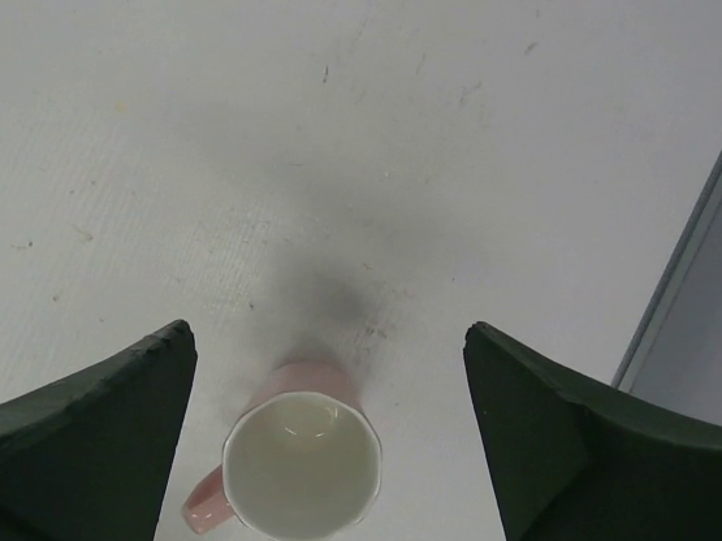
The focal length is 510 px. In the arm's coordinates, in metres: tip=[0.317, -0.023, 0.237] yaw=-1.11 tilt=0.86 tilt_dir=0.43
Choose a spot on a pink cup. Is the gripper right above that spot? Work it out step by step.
Pink cup: pixel (299, 442)
Where the gripper would land: (321, 288)
Error right in the image ≈ -0.015 m
Error up in the image ≈ -0.107 m
Image right, in the arm's axes = (cos(yaw), sin(yaw)) = (cos(-1.11), sin(-1.11)) = (0.445, -0.896)
Image up, in the arm's axes = (-sin(yaw), cos(yaw)) = (0.896, 0.445)
Move = error right × image right + error up × image up = -0.015 × (0.445, -0.896) + (-0.107) × (0.896, 0.445) = (-0.103, -0.034) m
New position = tip + move = (0.317, -0.023) + (-0.103, -0.034) = (0.214, -0.057) m
Distance to move = √((-0.103)² + (-0.034)²) = 0.108 m
Lined up (within 0.02 m)? 0.108 ≥ 0.02, so no
